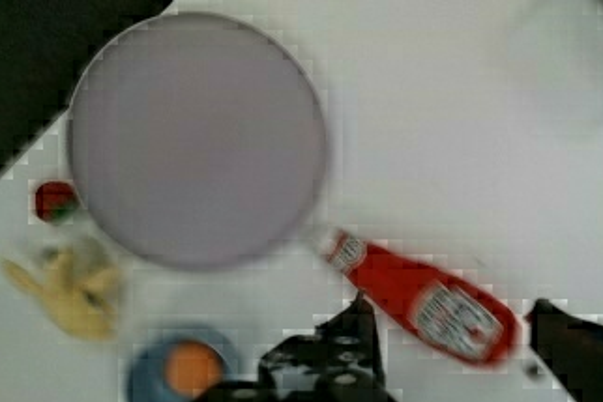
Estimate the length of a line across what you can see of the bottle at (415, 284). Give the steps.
True size ~ 5.6 cm
Edges: (395, 319), (428, 264)
Size in the image = sqrt((428 - 395)**2 + (319 - 264)**2) = 64 px
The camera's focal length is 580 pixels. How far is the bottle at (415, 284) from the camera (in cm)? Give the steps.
Depth = focal length * true size / size in the image = 580 * 5.6 / 64 = 50.8 cm
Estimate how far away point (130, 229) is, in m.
0.526
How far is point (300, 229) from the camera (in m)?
0.539
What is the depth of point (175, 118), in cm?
52.5
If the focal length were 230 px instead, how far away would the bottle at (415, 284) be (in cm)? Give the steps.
Depth = focal length * true size / size in the image = 230 * 5.6 / 64 = 20.1 cm
